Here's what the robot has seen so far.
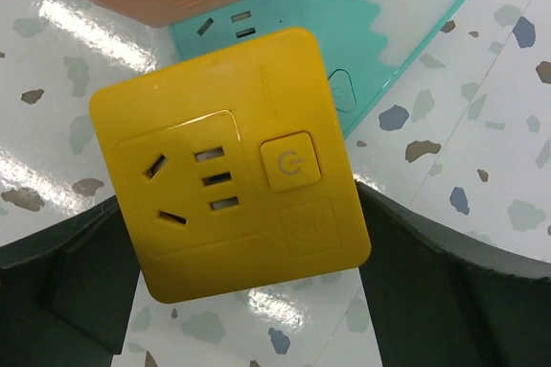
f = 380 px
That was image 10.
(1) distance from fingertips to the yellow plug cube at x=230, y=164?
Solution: 6.2 cm.
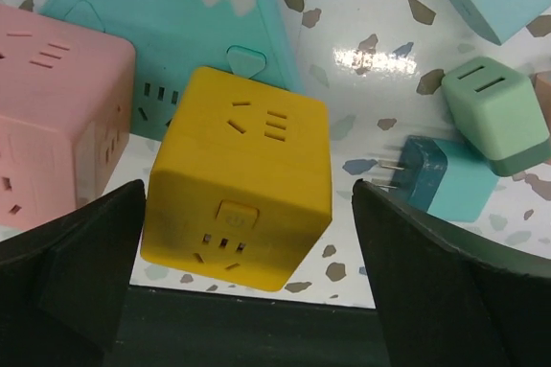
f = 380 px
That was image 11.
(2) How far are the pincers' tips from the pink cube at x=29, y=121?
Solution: 7.9 cm.
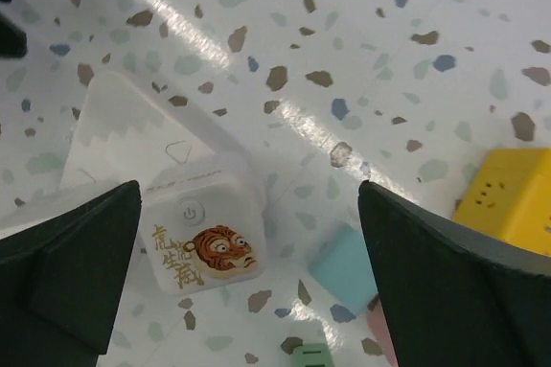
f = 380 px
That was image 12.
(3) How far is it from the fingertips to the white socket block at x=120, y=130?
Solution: 11.8 cm.
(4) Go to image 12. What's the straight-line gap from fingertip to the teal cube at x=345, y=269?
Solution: 12.9 cm.
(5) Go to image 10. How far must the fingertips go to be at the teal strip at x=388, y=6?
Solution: 8.7 cm.
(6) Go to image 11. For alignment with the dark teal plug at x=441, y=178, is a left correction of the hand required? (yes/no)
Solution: No.
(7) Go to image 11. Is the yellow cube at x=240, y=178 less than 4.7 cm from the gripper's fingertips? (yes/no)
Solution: Yes.
